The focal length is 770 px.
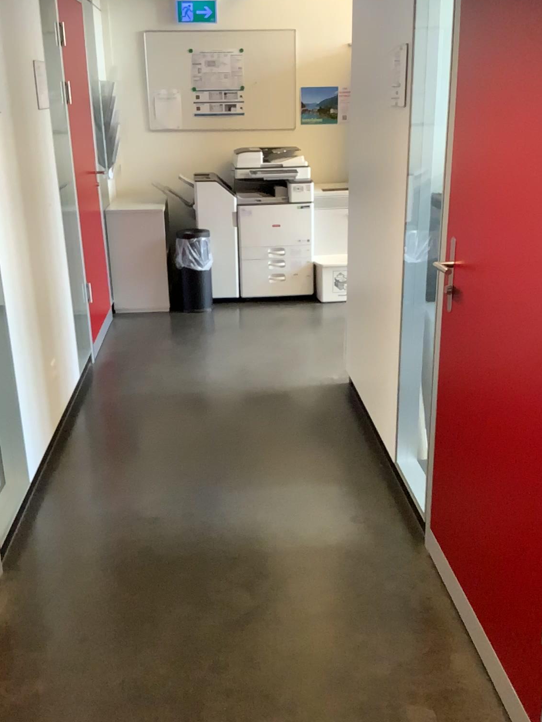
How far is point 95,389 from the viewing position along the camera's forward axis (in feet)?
14.0

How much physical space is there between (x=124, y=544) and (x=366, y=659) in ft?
3.36

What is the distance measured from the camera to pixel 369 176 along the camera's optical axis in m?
3.24

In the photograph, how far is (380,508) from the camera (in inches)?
120

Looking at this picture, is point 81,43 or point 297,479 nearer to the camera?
point 297,479

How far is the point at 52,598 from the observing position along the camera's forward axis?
252 centimetres

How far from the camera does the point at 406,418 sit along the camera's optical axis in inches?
122

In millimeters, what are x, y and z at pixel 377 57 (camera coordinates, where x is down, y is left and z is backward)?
(-1184, -414, -3000)

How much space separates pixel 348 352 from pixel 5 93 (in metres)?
2.15

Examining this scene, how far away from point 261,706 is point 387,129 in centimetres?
209

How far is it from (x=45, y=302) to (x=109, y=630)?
1594mm

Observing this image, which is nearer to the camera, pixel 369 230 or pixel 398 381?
pixel 398 381

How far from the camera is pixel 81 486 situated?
10.6ft

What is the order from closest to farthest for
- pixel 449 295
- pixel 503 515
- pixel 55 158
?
pixel 503 515, pixel 449 295, pixel 55 158

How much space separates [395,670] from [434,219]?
4.81 ft

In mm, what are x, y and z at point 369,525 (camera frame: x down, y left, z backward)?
(625, -374, -2914)

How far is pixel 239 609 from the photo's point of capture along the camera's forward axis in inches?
96.4

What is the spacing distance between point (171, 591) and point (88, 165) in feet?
9.66

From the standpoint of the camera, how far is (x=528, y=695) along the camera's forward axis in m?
1.91

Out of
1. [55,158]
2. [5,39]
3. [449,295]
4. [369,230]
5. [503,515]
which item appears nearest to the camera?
[503,515]

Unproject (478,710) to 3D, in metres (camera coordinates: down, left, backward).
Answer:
(0.92, -0.54, -2.02)

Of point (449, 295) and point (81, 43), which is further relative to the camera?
point (81, 43)

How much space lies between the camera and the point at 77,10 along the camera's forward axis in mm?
4384
